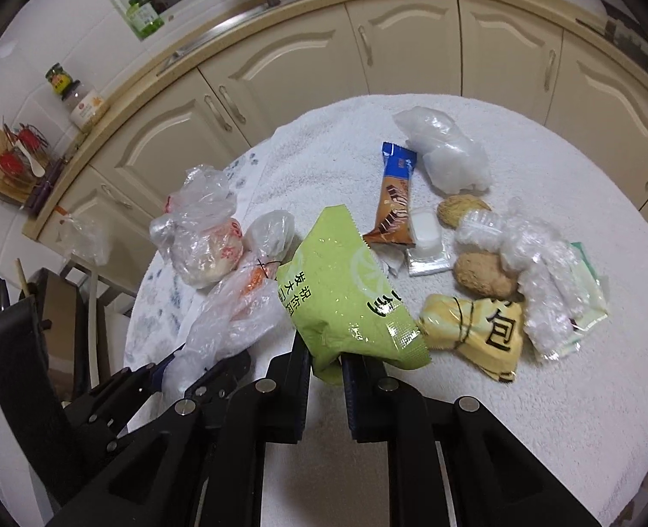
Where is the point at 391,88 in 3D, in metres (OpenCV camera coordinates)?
(0.217, -0.556, 0.692)

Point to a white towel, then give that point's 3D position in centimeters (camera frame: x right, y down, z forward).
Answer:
(522,391), at (11.4, 7.3, 10.7)

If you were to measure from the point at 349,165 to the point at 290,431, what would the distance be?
0.648ft

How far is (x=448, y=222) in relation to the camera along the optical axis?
158 millimetres

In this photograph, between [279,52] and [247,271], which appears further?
[279,52]

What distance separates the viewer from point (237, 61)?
0.485 m

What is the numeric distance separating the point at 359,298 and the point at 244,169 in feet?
0.714

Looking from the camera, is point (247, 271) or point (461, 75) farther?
point (461, 75)

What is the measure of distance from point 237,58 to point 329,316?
680mm

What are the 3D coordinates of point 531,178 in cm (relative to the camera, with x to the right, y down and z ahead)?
(16.7, -6.9, 15.7)

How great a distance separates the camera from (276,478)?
5.01 inches

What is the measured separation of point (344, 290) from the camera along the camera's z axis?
0.301 ft

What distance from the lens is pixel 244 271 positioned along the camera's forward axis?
0.165m

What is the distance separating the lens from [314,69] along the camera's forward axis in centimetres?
57.3

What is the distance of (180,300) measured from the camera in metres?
0.211

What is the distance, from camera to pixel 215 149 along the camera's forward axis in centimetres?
66.3

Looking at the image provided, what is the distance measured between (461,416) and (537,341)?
7.5 centimetres

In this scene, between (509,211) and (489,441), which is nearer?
(489,441)
